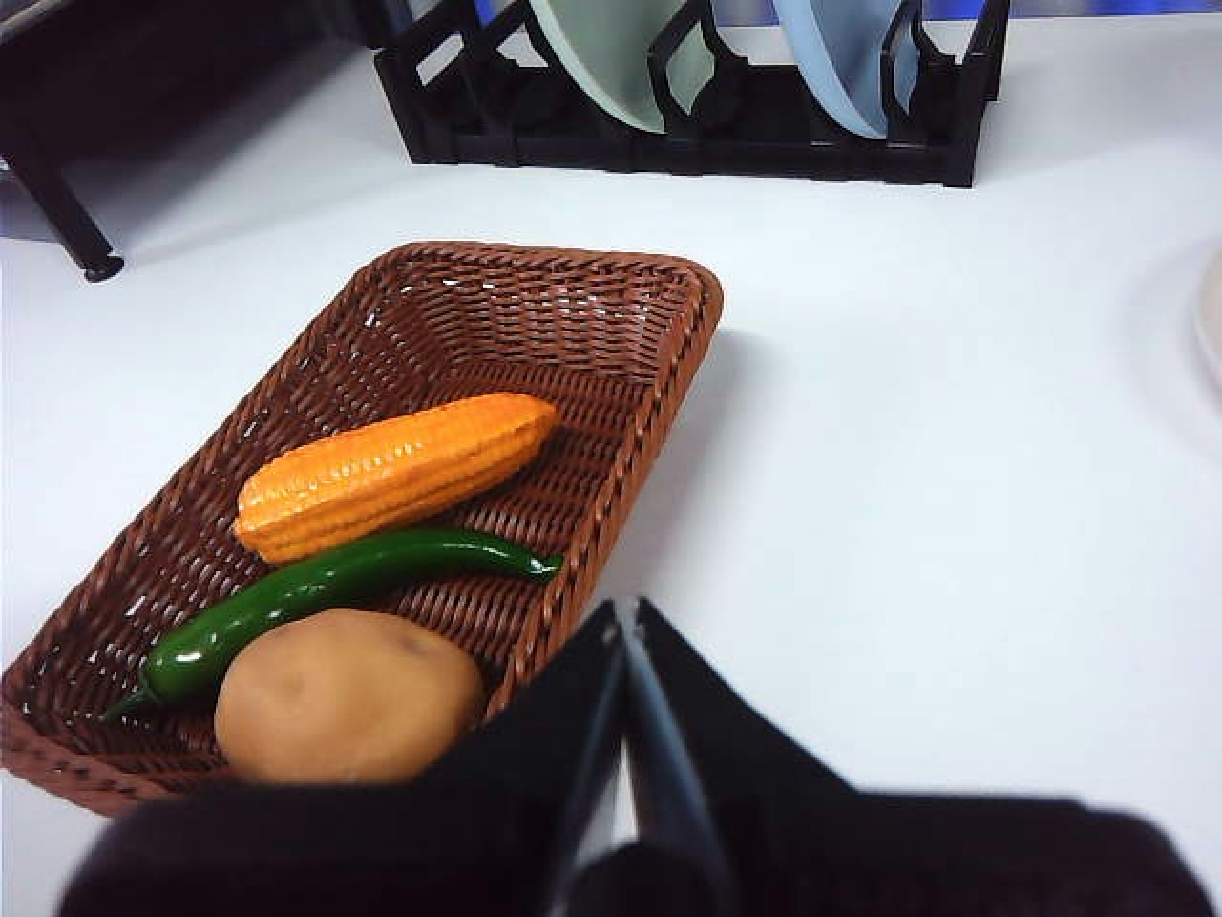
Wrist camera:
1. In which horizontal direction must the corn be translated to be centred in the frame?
right
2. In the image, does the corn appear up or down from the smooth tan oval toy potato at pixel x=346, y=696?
up
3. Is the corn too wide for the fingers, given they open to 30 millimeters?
yes
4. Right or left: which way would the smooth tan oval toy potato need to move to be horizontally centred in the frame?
right
